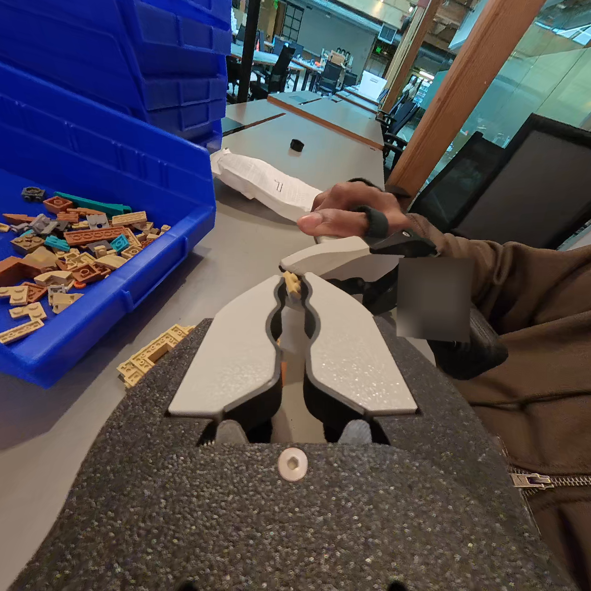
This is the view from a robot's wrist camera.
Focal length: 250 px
- depth reading for point [548, 568]: 41 mm
- depth reading for point [367, 201]: 194 mm
- depth reading for point [500, 77]: 3320 mm
- depth reading for point [296, 189]: 461 mm
- depth reading for point [525, 403]: 252 mm
- depth reading for point [557, 68]: 2627 mm
- point [47, 279] depth from viewpoint: 197 mm
